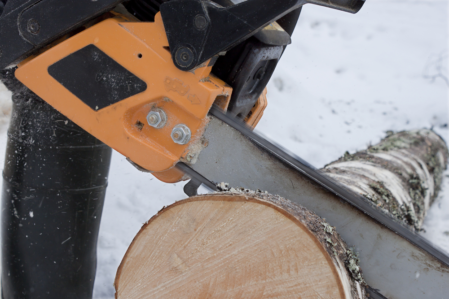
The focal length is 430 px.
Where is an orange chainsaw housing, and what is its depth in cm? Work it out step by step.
Location: (135, 108)
Edges: (28, 58), (252, 126)
Size in pixels = sqrt((252 - 28)^2 + (126 - 58)^2) = 234 px
True size ≈ 22.0 cm
Depth = focal length * true size / size in pixels = 430 * 22.0 / 234 = 40.4 cm
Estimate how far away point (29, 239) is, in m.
0.517
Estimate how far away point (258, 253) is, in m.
0.340
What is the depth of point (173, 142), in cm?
40.4
